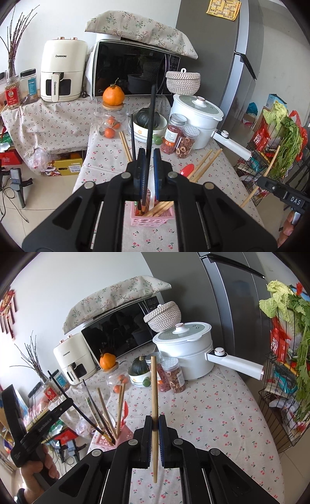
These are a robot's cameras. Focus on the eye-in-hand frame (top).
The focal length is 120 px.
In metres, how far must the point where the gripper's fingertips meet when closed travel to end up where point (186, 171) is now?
0.113

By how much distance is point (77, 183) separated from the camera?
0.252m

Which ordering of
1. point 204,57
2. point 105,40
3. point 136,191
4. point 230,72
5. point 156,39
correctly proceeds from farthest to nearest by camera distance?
point 204,57
point 230,72
point 156,39
point 105,40
point 136,191

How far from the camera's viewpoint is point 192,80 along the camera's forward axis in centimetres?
46.0

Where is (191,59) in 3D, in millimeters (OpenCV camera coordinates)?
(290, -429, 708)

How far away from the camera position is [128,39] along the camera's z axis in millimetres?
400

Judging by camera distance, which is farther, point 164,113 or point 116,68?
point 164,113

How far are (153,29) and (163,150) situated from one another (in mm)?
514

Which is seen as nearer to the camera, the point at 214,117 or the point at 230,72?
the point at 214,117

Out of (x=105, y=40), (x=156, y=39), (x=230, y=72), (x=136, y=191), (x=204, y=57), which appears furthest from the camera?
(x=204, y=57)

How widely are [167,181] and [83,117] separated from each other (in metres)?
0.557

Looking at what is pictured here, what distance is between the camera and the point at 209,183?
0.063 m

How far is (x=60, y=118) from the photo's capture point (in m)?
0.433

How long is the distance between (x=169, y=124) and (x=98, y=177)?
278mm

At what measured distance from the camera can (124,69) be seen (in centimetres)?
47.7

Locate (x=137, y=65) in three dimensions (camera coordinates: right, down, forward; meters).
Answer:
(-0.058, -0.255, 0.498)

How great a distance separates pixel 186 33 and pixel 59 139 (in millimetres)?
1052

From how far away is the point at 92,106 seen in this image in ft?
1.687

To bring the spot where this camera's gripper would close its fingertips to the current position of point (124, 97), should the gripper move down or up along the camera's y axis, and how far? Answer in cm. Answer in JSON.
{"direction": "up", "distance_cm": 12.2}

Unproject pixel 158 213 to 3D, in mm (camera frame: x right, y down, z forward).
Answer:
(16, 173, 176)

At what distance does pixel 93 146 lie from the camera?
38.8 centimetres

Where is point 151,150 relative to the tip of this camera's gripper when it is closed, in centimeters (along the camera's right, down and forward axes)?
(0.8, 7.0, 30.8)

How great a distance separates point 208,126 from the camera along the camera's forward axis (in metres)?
0.408

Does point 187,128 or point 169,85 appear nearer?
point 187,128

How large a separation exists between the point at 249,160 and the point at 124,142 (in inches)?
18.70

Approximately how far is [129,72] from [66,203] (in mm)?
532

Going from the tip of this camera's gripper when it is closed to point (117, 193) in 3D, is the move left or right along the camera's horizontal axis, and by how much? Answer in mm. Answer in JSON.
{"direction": "left", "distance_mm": 18}
